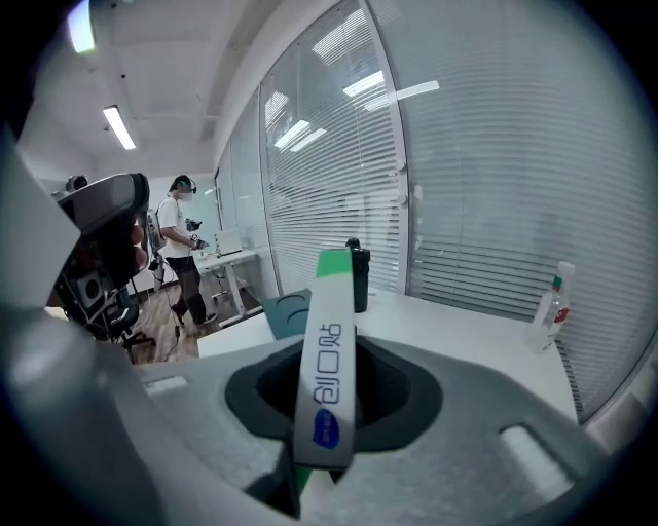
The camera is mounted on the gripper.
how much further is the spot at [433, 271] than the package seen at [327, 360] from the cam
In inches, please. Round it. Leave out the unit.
15
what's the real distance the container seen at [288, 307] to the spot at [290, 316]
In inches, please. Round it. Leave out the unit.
2
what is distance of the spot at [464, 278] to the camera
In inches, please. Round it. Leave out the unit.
15
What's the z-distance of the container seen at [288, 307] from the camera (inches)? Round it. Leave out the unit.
15
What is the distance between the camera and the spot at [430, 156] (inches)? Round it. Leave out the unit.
14
